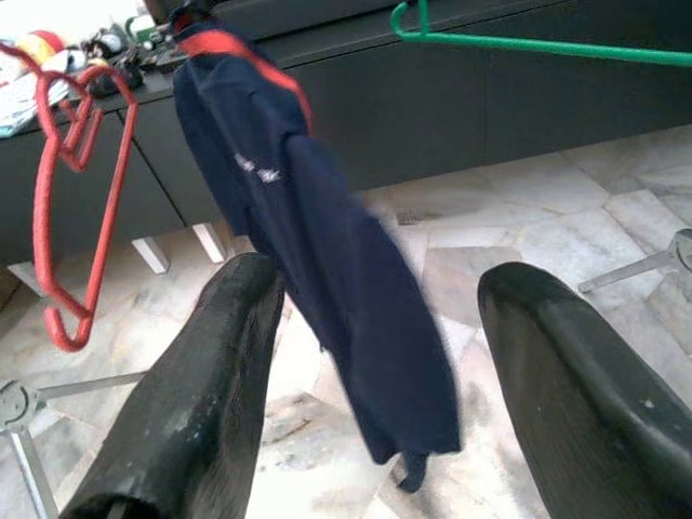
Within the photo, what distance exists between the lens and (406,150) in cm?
96.9

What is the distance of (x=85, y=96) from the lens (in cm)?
36.6

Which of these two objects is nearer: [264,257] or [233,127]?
[264,257]

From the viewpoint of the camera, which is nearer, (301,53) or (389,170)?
(301,53)

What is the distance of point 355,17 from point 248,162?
737mm

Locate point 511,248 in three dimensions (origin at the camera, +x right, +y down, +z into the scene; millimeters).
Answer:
(405, -27, 1114)

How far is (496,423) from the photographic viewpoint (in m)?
0.82

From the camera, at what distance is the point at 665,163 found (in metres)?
1.22

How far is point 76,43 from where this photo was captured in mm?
1180

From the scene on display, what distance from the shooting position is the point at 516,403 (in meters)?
0.09

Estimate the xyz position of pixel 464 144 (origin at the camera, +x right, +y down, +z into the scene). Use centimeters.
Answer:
(24.7, -25.2, 96.8)

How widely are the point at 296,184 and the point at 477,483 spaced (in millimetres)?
692

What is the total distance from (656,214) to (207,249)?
3.943 feet

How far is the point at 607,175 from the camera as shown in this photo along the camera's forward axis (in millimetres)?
1240

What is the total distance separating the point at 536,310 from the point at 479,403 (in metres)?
0.85

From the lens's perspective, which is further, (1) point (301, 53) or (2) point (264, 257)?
(1) point (301, 53)

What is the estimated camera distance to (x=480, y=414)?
0.84 meters
